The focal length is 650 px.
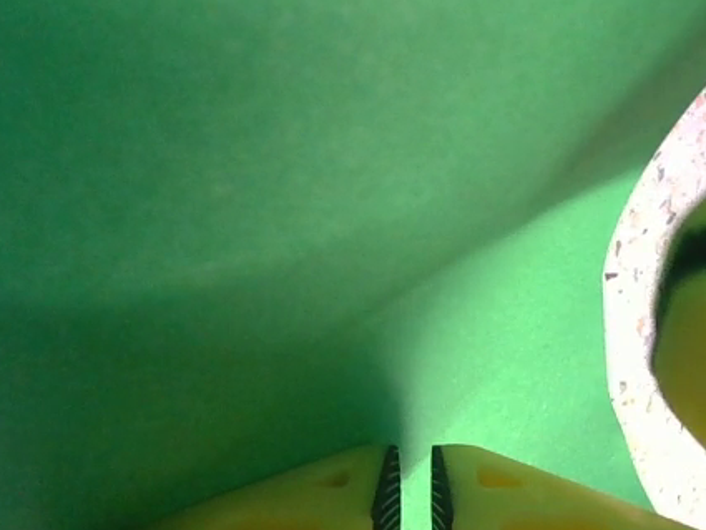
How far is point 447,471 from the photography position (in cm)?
8.0

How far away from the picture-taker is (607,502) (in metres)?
0.07

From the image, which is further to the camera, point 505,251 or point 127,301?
point 505,251

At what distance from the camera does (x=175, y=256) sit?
0.215ft

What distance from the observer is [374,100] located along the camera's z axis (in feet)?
0.24

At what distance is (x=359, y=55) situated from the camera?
0.07m

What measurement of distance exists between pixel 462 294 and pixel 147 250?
4.6cm

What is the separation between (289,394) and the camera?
0.258 feet

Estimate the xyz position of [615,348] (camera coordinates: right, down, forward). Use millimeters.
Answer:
(52, 16, 125)

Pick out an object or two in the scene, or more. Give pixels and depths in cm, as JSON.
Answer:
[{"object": "paper", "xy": [286, 90], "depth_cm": 6.7}]

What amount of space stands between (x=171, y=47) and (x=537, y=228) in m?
0.06

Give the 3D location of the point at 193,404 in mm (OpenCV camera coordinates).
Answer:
(-17, 15, 71)

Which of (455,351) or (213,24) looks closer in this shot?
(213,24)

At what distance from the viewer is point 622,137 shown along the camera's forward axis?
107mm

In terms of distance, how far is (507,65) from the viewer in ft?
0.28

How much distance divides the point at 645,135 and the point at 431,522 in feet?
0.25

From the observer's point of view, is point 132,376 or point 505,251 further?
point 505,251

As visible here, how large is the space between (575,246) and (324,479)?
0.06 m
